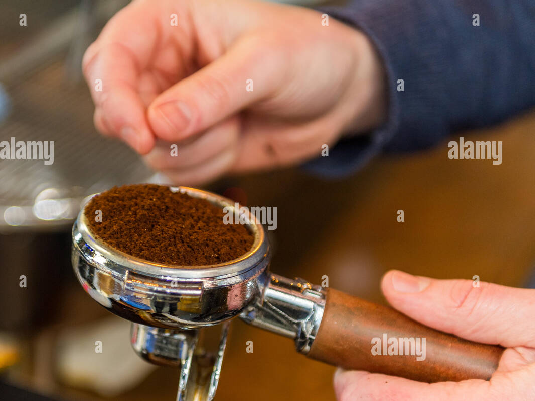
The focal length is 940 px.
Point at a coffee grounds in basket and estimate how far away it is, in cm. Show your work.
Position in the image: (165, 225)
Opposite edges: (84, 209), (250, 245)
Apparent size = sqrt((250 - 84)**2 + (245 - 209)**2) = 170 px
Physical size ~ 5.8 cm
Depth = focal length * physical size / apparent size = 940 * 5.8 / 170 = 32.1 cm
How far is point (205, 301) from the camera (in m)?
0.302
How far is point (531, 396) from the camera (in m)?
0.331
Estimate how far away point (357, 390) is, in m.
0.354
